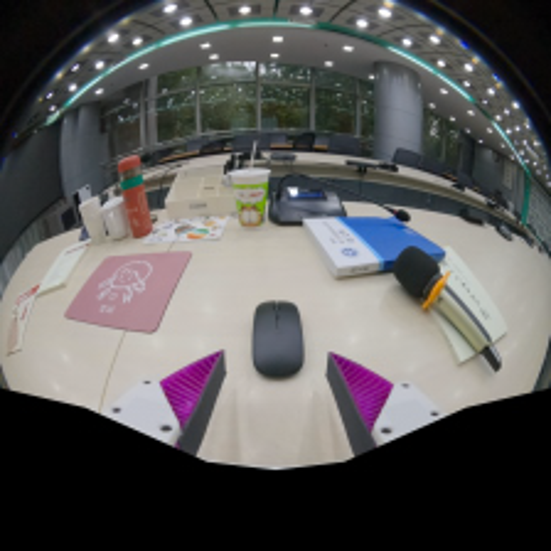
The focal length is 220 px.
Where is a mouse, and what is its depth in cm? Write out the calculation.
Pixel: (279, 348)
Opposite edges: (254, 339), (301, 339)
Span in pixels = 301 - 254 = 47 px
Actual span ≈ 5.2 cm
Distance from the camera = focal length * actual span / span in pixels = 220 * 5.2 / 47 = 24.3 cm
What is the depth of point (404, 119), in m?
2.43
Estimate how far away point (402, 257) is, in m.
0.30
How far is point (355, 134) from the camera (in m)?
4.35
